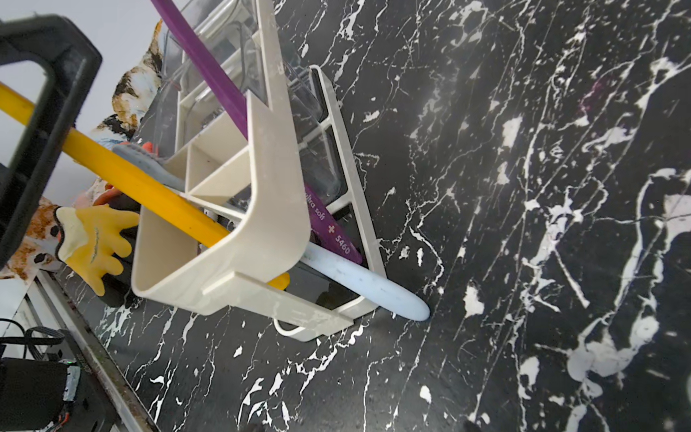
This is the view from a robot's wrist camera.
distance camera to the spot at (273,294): 0.159m
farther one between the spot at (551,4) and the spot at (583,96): The spot at (551,4)
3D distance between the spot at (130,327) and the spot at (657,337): 0.429m
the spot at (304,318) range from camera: 0.189m
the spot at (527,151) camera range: 0.196m
